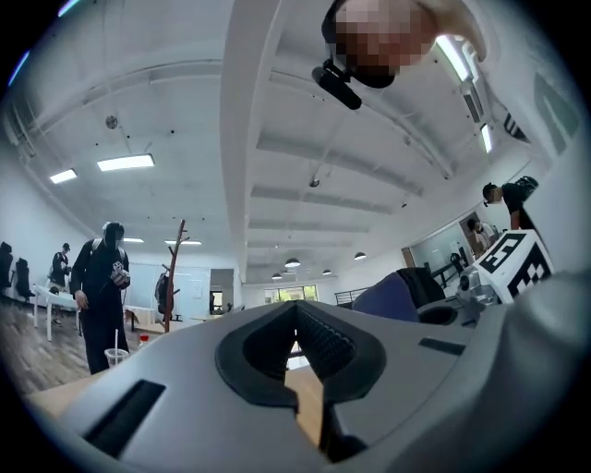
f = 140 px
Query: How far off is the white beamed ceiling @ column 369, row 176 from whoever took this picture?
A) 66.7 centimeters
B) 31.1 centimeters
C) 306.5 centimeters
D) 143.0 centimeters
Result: C
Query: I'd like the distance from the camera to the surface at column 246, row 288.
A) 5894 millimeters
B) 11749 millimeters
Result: A
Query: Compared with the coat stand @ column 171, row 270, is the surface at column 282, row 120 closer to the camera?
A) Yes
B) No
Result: B
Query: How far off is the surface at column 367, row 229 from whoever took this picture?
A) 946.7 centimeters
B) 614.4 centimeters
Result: B
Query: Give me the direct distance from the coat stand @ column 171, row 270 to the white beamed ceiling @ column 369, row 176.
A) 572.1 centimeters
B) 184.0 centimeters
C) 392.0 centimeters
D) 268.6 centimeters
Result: C
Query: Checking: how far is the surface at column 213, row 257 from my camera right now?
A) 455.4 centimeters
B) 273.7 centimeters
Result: A
